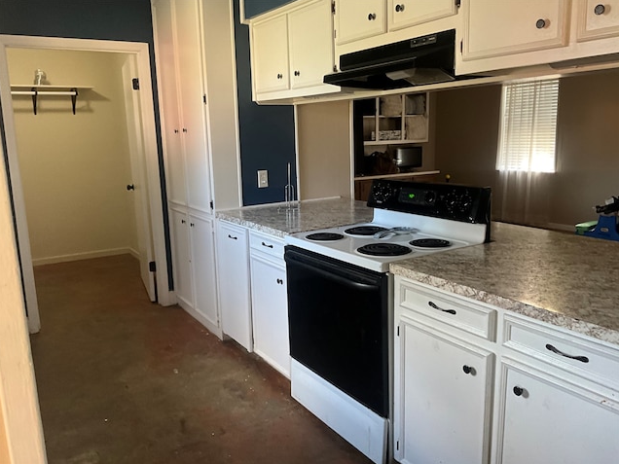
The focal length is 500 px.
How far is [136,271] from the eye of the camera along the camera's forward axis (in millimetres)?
5290

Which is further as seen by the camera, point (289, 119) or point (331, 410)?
point (289, 119)

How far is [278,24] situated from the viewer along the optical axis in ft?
9.68

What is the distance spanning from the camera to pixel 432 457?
6.12 ft

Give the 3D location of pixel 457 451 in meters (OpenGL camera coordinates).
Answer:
(0.53, -0.78, -1.76)

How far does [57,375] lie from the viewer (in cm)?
305

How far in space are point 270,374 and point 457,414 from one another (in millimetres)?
1461

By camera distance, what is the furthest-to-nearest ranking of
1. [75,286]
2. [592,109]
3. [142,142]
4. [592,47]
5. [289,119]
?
[592,109] > [75,286] > [142,142] > [289,119] > [592,47]

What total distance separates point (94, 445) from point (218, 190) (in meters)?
1.65

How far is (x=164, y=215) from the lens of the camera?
4146 mm

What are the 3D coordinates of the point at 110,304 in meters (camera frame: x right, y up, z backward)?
(-1.73, -0.64, -4.31)

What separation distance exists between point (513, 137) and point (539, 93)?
0.61 m

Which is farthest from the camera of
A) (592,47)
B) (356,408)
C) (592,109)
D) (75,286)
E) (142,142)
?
(592,109)

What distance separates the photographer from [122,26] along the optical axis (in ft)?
12.4

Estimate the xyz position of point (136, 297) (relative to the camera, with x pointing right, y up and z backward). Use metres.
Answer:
(-1.57, -0.59, -4.49)

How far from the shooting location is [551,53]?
5.56 feet

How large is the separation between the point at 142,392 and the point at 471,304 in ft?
6.65

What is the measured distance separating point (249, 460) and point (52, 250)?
447 centimetres

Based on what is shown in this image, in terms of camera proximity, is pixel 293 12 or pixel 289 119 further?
pixel 289 119

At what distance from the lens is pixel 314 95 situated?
2.91m

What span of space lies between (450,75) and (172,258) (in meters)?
2.88

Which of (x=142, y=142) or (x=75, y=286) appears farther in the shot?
(x=75, y=286)

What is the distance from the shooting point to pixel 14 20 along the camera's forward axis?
3399mm
